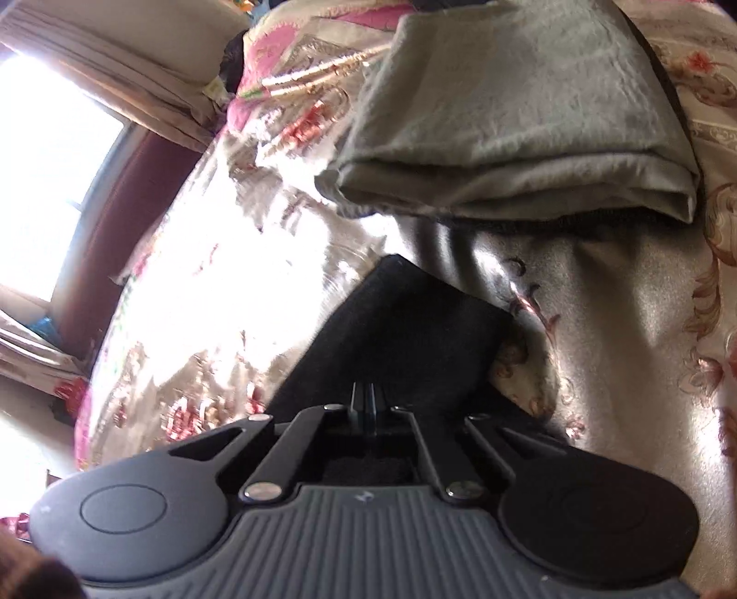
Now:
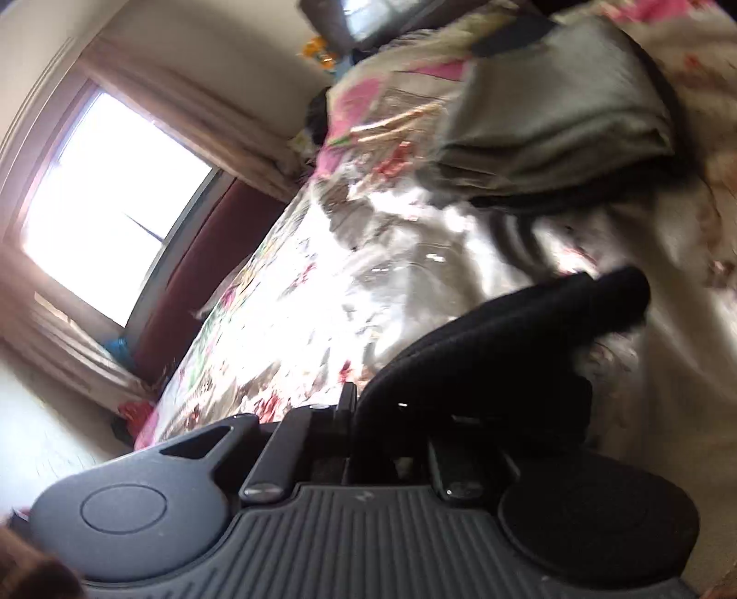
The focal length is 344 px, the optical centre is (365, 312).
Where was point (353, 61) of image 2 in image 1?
[271, 4]
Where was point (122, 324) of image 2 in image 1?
[47, 299]
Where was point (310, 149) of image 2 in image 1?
[224, 95]
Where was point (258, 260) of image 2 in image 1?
[168, 225]
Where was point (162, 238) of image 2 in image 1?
[79, 205]
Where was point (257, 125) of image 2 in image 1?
[170, 73]
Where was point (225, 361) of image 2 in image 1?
[143, 350]
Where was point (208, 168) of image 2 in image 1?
[121, 124]
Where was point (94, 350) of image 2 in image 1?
[23, 334]
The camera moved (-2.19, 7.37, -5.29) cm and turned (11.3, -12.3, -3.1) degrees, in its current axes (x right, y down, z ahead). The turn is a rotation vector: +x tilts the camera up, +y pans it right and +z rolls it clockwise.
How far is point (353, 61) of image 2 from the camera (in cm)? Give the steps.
In image 1: (271, 4)
Lens distortion: too large to triangulate
Depth by eye ≈ 86.4 cm
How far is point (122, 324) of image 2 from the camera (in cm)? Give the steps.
In image 1: (47, 299)
Lens distortion: too large to triangulate
Depth by eye ≈ 200.6 cm
